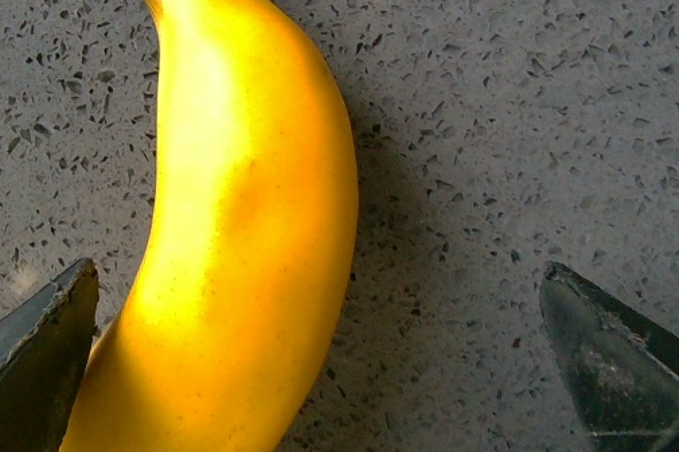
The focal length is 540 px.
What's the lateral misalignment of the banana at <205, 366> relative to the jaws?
Maybe 1.9 centimeters to the left.

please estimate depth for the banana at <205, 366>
About 8.7 centimeters from the camera.

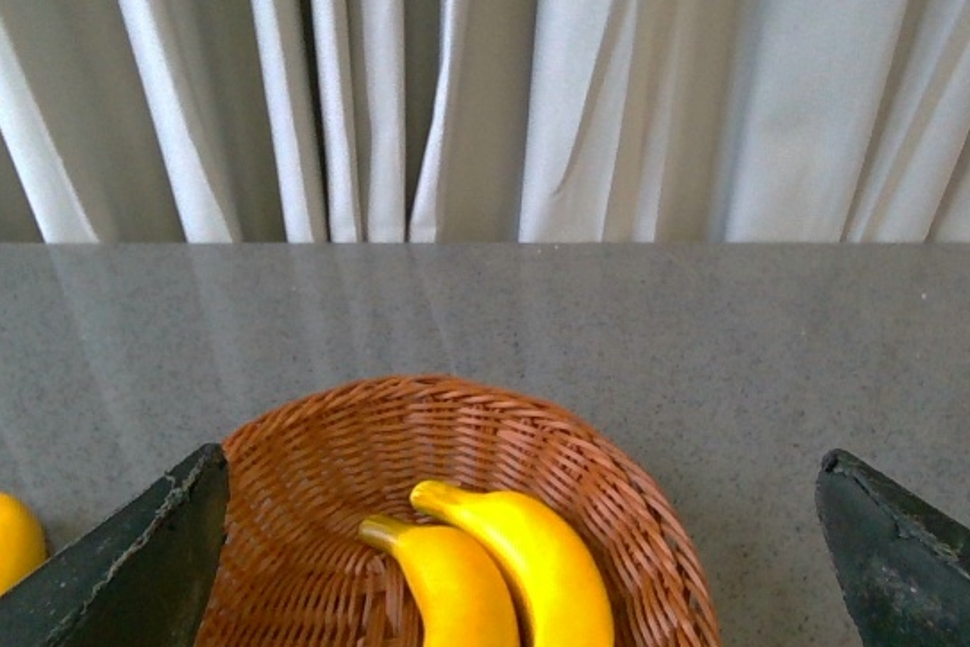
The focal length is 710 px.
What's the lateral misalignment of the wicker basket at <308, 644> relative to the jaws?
Maybe 7.7 centimeters to the left.

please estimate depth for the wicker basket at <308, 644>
About 31.2 centimeters from the camera.

